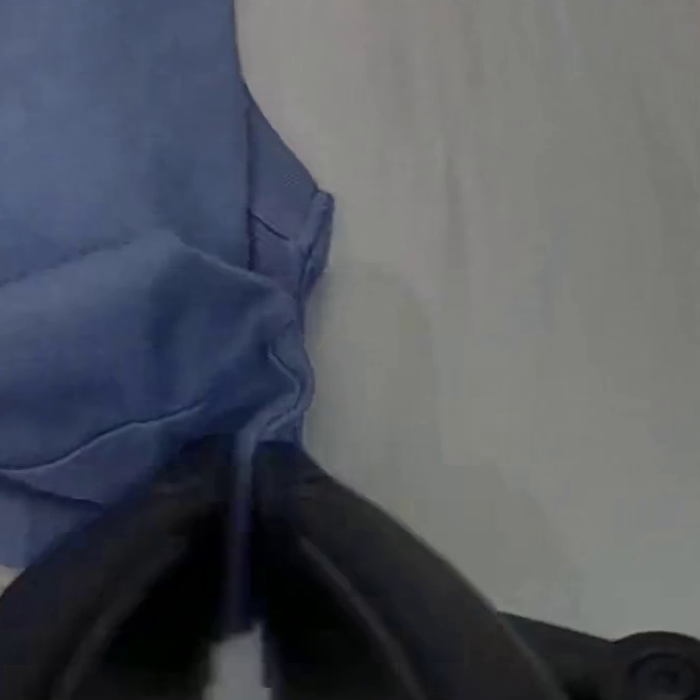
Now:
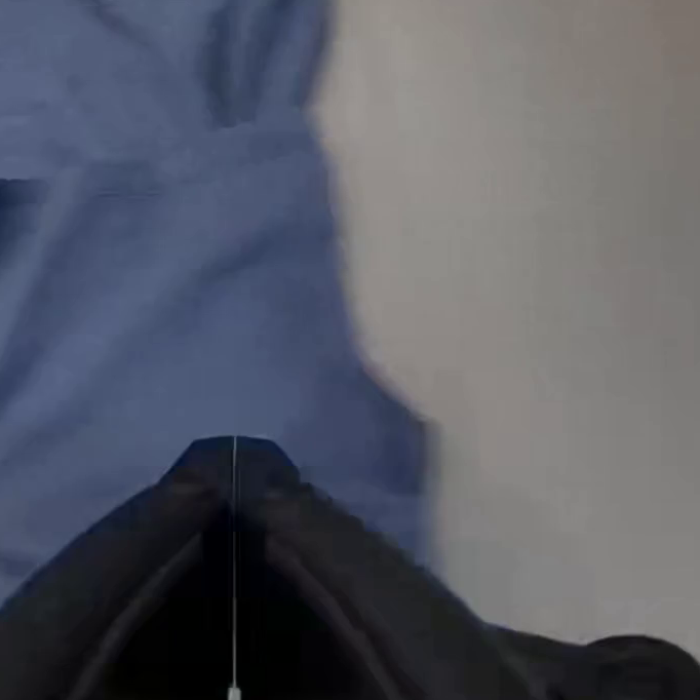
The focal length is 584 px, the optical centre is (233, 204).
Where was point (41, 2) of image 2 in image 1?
out of view
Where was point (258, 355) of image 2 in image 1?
[67, 46]
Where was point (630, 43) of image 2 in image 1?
out of view
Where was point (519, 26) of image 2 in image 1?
out of view
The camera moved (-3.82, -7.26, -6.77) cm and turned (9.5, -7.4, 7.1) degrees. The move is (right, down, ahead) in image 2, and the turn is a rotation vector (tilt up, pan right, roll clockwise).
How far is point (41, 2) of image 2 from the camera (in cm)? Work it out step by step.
Match in image 1: out of view, so can't triangulate
Depth ≈ 39.5 cm
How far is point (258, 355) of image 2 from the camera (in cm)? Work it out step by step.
Match in image 1: (67, 46)
Lens distortion: too large to triangulate
Depth ≈ 22.8 cm
